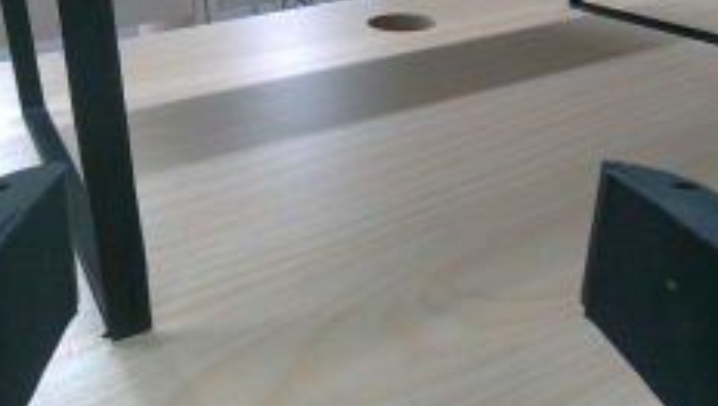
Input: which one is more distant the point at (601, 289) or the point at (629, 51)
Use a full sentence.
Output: Comparing how far the point at (601, 289) and the point at (629, 51) are from the camera, the farther is the point at (629, 51).
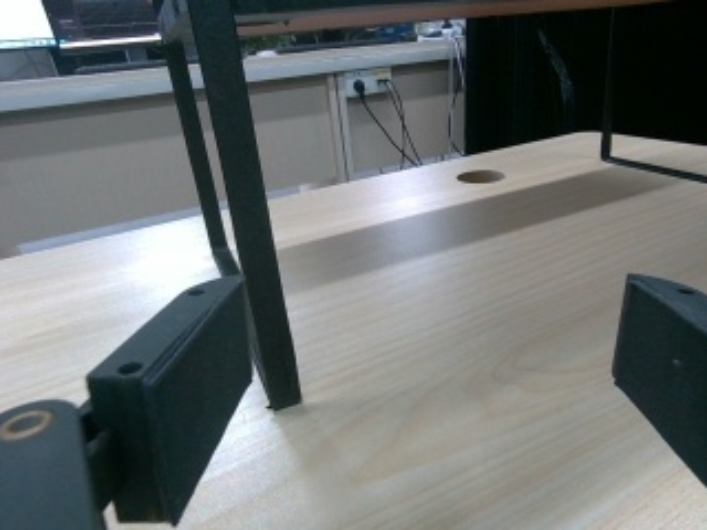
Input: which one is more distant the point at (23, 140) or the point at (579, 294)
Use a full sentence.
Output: Comparing how far the point at (23, 140) and the point at (579, 294) are from the camera, the farther is the point at (23, 140).
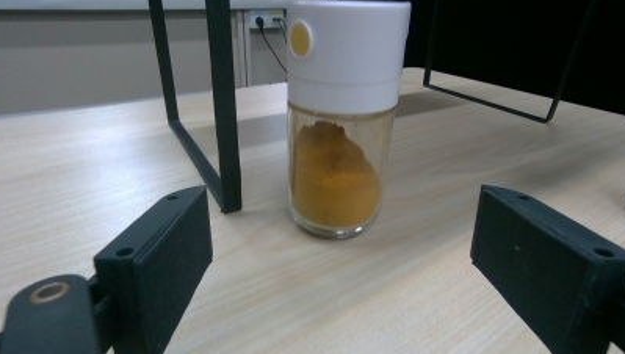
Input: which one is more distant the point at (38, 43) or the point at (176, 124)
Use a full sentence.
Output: Comparing how far the point at (38, 43) and the point at (176, 124) are from the camera, the farther is the point at (38, 43).
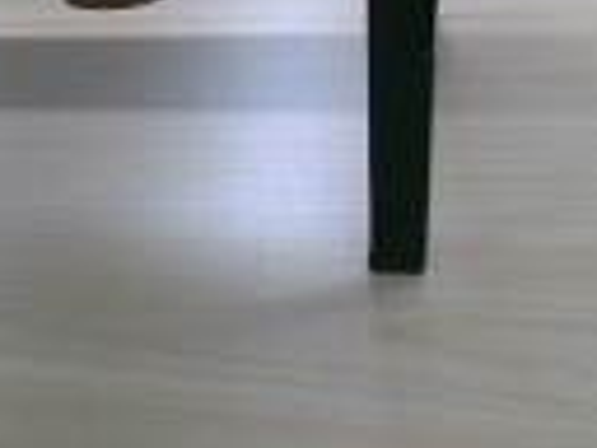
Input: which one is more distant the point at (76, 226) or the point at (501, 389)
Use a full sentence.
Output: Comparing how far the point at (76, 226) and the point at (501, 389) are from the camera, the farther is the point at (76, 226).
